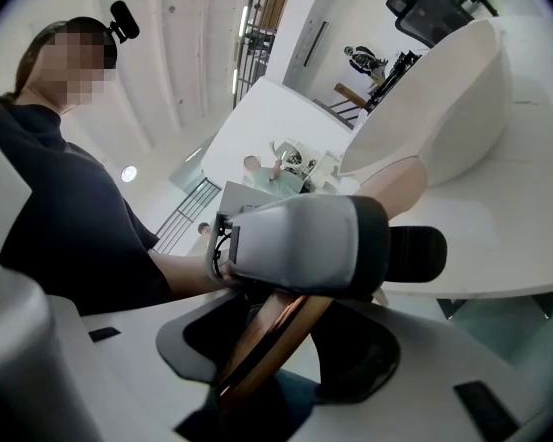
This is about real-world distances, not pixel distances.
Question: Measure pixel x=292, y=139 to pixel x=305, y=141, straight line. Roughly is fine.
Answer: Around 0.2 meters.

Question: Give me the range from the camera to pixel x=305, y=141. Roughly is fine.
Answer: Around 2.0 meters.

Question: Could you figure out which of pixel x=291, y=118 and pixel x=236, y=154 is farther away?
Answer: Pixel x=236, y=154.

Question: Roughly how far is pixel x=275, y=153 from pixel x=163, y=243 in the actual scene? Roughly is fine.
Answer: Around 4.4 meters.

Question: Camera distance of pixel x=275, y=153? Roughly is fine.
Answer: Around 2.5 meters.

Question: Does pixel x=298, y=182 lie beyond 5 meters of the camera? Return a boolean.
Answer: False

Question: Which is the more distant of pixel x=163, y=243 and pixel x=292, y=139?
Answer: Pixel x=163, y=243.

Question: How much is the distance from pixel x=236, y=154 to pixel x=291, y=118? Roughly is fine.
Answer: Around 1.7 meters.

